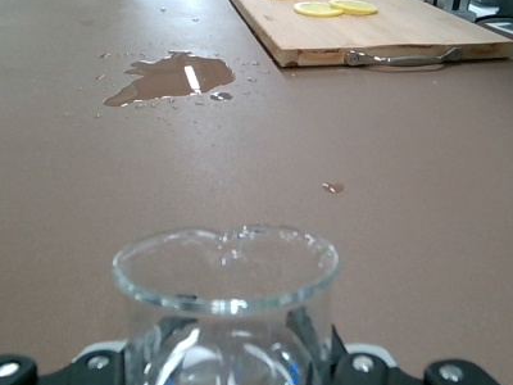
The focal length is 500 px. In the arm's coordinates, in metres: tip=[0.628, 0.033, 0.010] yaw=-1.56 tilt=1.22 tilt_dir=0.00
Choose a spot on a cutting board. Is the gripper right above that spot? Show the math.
Cutting board: at (409, 27)
Spot straight below the gripper: (248, 356)
Gap right in the picture: about 0.152 m
Gap up in the picture: about 0.400 m
Picture right, in the arm's axes = (cos(yaw), sin(yaw)) = (cos(-1.56), sin(-1.56)) = (0.011, -1.000)
Picture up, in the arm's axes = (-sin(yaw), cos(yaw)) = (1.000, 0.011)
Move = gap right * picture right + gap up * picture up = 0.152 * (0.011, -1.000) + 0.400 * (1.000, 0.011) = (0.402, -0.148) m
Goal = tip + move = (0.628, 0.033) + (0.402, -0.148) = (1.030, -0.115) m
Distance to move = sqrt(0.402^2 + (-0.148)^2) = 0.428 m
Lined up (within 0.02 m)? 0.428 >= 0.02, so no
